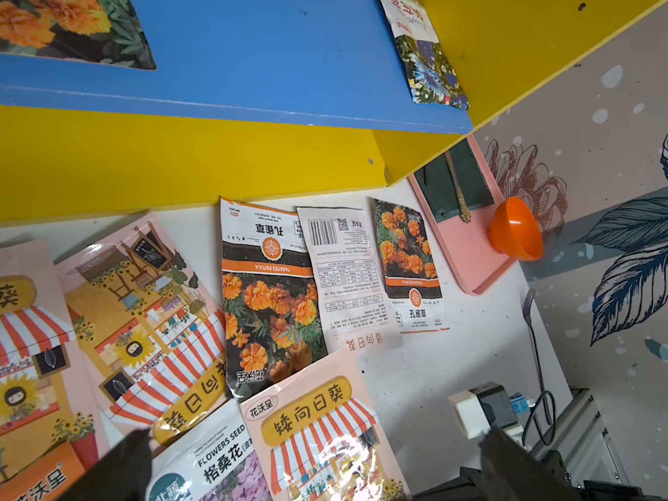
the seed bag at (311, 457) forward offset from the jaw tips along the tool axis: 5.2 inches
the seed bag at (311, 457) sideways correction: left 0.2 inches
